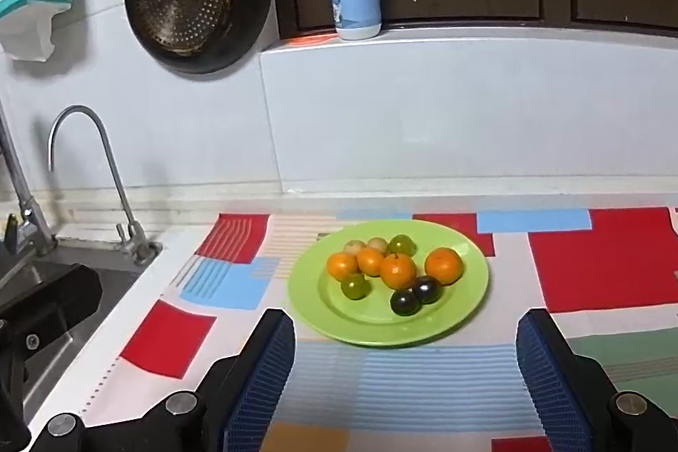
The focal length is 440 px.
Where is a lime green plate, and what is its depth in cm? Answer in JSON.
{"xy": [457, 314], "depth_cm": 41.7}
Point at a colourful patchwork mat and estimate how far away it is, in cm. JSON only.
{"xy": [614, 264], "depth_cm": 48.7}
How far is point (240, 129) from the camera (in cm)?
58.0
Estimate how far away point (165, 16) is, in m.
0.464
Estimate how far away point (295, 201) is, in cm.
60.8
